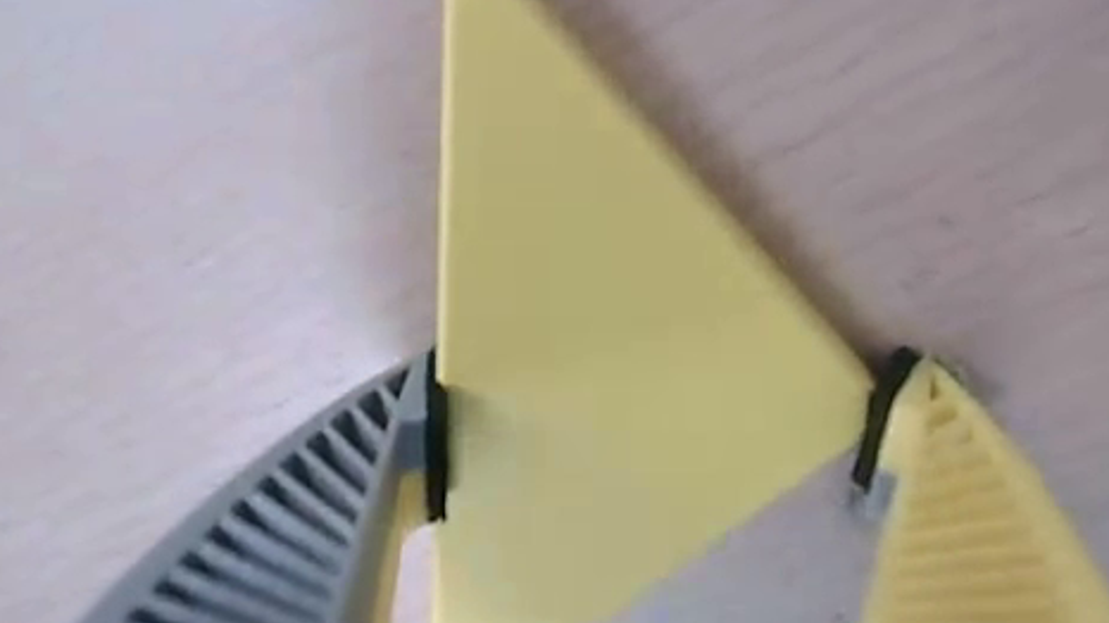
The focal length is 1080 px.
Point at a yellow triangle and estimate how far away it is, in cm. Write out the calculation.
Location: (641, 376)
Endpoints: (441, 324), (831, 332)
Apparent size = sqrt((831 - 441)^2 + (332 - 324)^2) = 390 px
Physical size: about 4.5 cm
Distance = focal length * physical size / apparent size = 1080 * 4.5 / 390 = 12.5 cm
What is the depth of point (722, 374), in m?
0.126
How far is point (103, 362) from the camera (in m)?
0.144
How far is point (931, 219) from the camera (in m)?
0.131
